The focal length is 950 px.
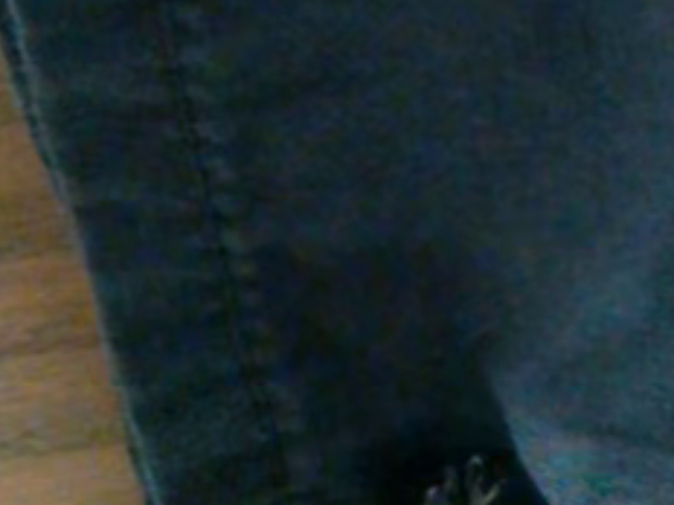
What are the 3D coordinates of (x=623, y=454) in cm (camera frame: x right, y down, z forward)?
(3.0, 2.1, 9.8)

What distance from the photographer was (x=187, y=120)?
8.7 centimetres

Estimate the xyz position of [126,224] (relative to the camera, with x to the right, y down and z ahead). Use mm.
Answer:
(-19, -3, 90)

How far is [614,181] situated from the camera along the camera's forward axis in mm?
90

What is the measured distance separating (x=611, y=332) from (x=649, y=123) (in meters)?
0.021

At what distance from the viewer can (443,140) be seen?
0.290 feet

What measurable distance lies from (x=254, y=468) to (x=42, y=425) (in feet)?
0.068

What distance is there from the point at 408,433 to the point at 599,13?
4.5 centimetres

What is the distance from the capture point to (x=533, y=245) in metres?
0.091

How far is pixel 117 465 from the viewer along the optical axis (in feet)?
0.320

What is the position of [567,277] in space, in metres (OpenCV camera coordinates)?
(0.023, 0.002, 0.092)

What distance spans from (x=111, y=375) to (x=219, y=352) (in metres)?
0.010

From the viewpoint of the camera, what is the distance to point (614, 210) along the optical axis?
90 mm

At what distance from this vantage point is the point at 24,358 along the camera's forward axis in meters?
0.095

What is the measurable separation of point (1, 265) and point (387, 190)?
3.6cm

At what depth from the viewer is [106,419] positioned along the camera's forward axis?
96mm

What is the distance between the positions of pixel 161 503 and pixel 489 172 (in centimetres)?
4.5

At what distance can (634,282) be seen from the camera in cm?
9.2
